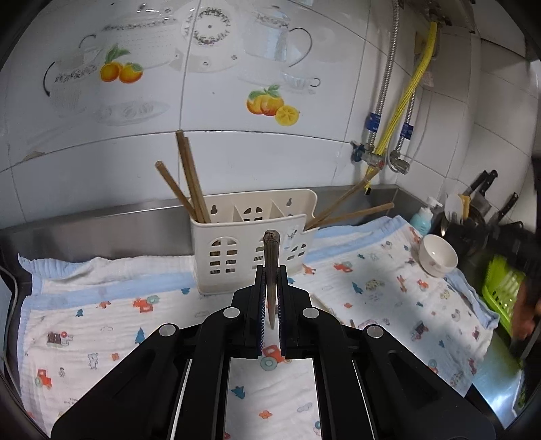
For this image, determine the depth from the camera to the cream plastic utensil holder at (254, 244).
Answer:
about 27.2 centimeters
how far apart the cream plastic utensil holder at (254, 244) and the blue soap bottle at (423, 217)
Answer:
about 50.7 centimeters
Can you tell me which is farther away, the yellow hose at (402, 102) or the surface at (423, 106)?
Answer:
the surface at (423, 106)
